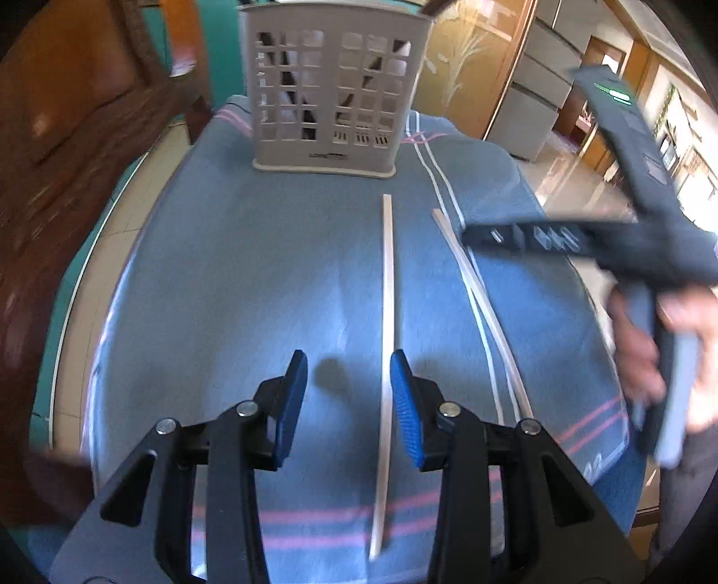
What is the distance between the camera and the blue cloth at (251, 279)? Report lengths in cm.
Somewhere near 16.1cm.
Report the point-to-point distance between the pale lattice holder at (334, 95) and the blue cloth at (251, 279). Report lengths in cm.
Just about 14.9cm.
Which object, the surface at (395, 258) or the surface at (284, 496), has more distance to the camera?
The surface at (395, 258) is the farther one.
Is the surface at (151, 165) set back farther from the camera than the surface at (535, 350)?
yes
